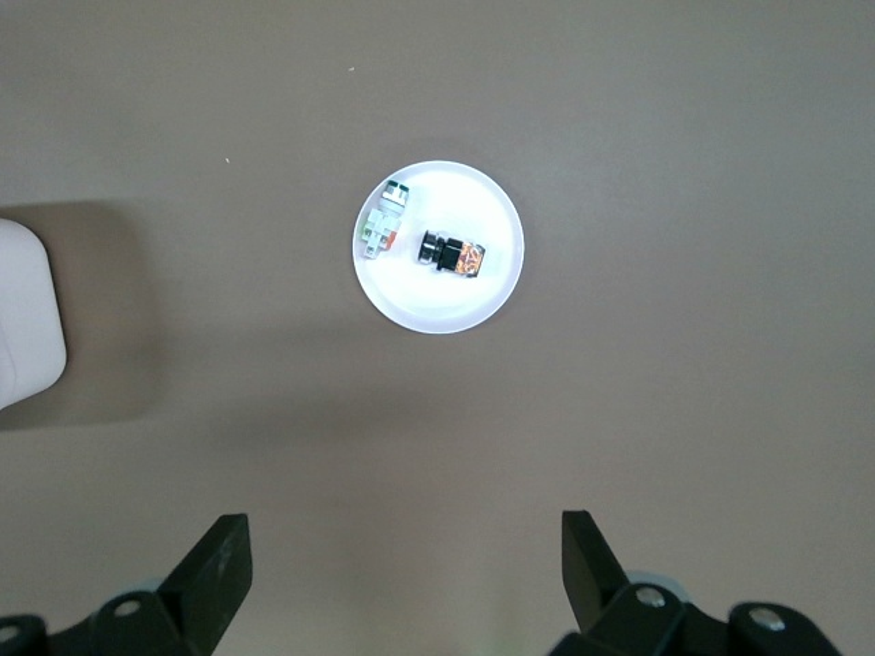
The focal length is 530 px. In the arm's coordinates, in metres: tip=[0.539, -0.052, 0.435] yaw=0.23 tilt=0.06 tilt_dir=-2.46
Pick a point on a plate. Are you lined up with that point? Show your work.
Plate: pixel (410, 305)
Going straight down, the gripper lands at: (446, 330)
Error right in the picture: about -0.040 m
Error up in the picture: about 0.027 m
Picture right, in the arm's axes = (cos(yaw), sin(yaw)) = (cos(0.23), sin(0.23)) = (0.974, 0.228)
Picture up, in the arm's axes = (-sin(yaw), cos(yaw)) = (-0.228, 0.974)
Move = error right * picture right + error up * picture up = -0.040 * (0.974, 0.228) + 0.027 * (-0.228, 0.974) = (-0.045, 0.017) m
Goal = tip + move = (0.539, -0.052) + (-0.045, 0.017) = (0.494, -0.035) m
Distance to move = sqrt((-0.045)^2 + 0.017^2) = 0.048 m
Lined up (within 0.02 m)? 0.048 >= 0.02, so no
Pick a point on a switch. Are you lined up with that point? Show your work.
Switch: pixel (451, 257)
Going straight down, the gripper lands at: (446, 330)
Error right in the picture: about 0.006 m
Error up in the picture: about 0.079 m
Picture right, in the arm's axes = (cos(yaw), sin(yaw)) = (cos(0.23), sin(0.23)) = (0.974, 0.228)
Picture up, in the arm's axes = (-sin(yaw), cos(yaw)) = (-0.228, 0.974)
Move = error right * picture right + error up * picture up = 0.006 * (0.974, 0.228) + 0.079 * (-0.228, 0.974) = (-0.012, 0.078) m
Goal = tip + move = (0.539, -0.052) + (-0.012, 0.078) = (0.527, 0.026) m
Distance to move = sqrt((-0.012)^2 + 0.078^2) = 0.079 m
Lined up (within 0.02 m)? 0.079 >= 0.02, so no
